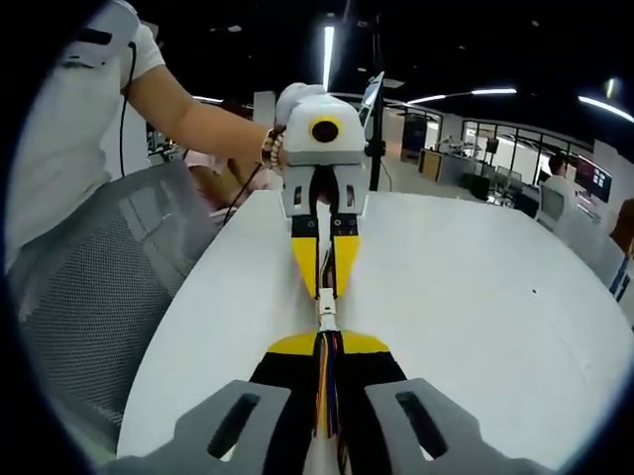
Question: How far from the camera would you say the spot at (295, 217) is?
[A] 0.178m
[B] 0.115m
[C] 0.074m
Answer: [A] 0.178m

Question: Give the depth of the spot at (209, 229) relative to the camera.
[A] 0.365m
[B] 0.248m
[C] 0.537m
[D] 0.789m
Answer: [A] 0.365m

Question: camera to the spot at (361, 269) distance pls
[A] 0.297m
[B] 0.146m
[C] 0.604m
Answer: [A] 0.297m

Question: Find out if the spot at (490, 170) is farther than 2m from the camera
[A] Yes
[B] No
Answer: [A] Yes

Question: For the spot at (222, 281) and the spot at (489, 345), which is farther from the camera?
[A] the spot at (222, 281)
[B] the spot at (489, 345)
Answer: [A] the spot at (222, 281)

